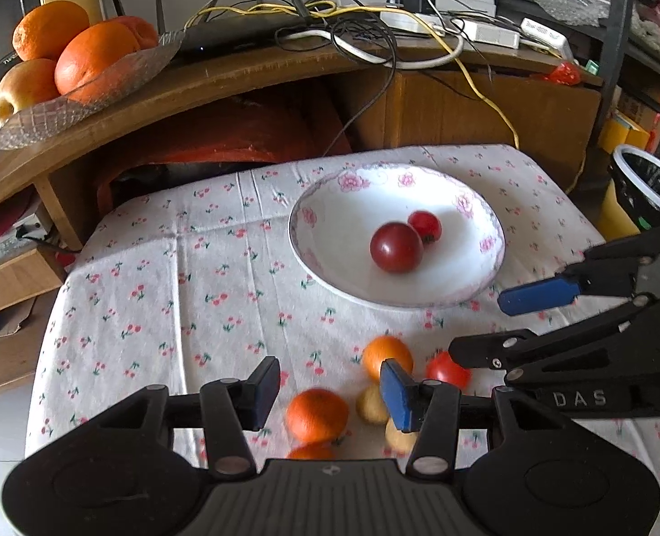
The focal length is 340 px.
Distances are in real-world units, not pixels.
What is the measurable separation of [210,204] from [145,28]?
0.751ft

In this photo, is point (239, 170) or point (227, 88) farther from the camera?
point (239, 170)

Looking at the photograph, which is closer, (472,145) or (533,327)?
(533,327)

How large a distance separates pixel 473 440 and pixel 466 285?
116mm

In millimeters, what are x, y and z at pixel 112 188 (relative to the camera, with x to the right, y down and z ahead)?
(-265, -100, 341)

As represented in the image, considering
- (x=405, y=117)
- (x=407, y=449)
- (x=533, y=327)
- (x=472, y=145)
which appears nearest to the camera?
(x=407, y=449)

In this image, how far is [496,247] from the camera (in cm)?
25.3

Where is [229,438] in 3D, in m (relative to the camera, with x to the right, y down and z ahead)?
(-0.023, 0.038, 0.066)

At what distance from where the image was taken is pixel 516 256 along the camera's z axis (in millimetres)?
286

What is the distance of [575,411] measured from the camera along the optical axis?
0.085 meters

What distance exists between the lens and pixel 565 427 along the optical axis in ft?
0.197

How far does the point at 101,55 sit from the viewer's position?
18.8cm

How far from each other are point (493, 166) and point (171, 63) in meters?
0.428

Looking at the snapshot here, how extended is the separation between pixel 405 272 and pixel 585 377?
0.611 ft

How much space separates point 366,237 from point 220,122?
0.799 feet

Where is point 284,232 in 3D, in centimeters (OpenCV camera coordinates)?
(-4.3, -3.3, 31.5)

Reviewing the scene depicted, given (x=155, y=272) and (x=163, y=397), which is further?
(x=155, y=272)

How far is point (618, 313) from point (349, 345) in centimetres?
17.7

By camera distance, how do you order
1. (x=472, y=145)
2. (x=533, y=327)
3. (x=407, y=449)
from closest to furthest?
(x=407, y=449)
(x=533, y=327)
(x=472, y=145)

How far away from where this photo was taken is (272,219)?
0.330 m

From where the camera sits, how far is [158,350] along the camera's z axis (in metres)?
0.228

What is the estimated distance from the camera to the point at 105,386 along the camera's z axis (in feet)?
0.665

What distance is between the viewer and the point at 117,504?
0.126ft
